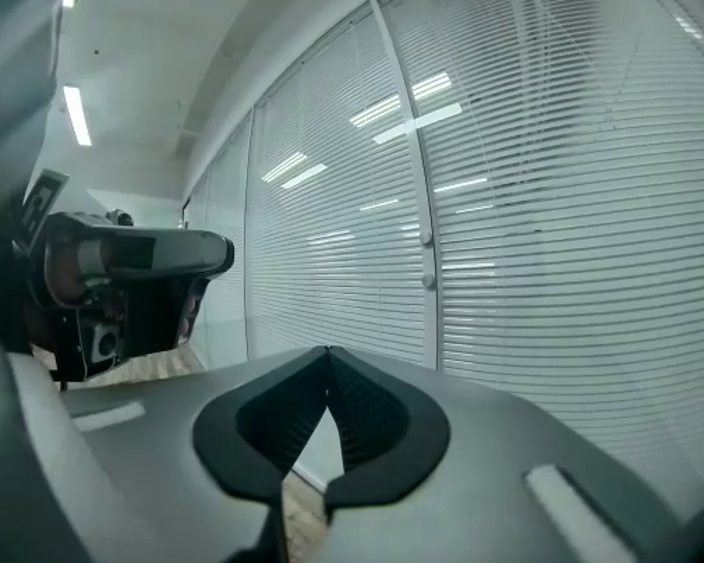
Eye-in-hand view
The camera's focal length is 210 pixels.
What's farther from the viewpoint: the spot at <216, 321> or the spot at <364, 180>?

spot at <216, 321>

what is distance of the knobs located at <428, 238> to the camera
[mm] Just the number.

481

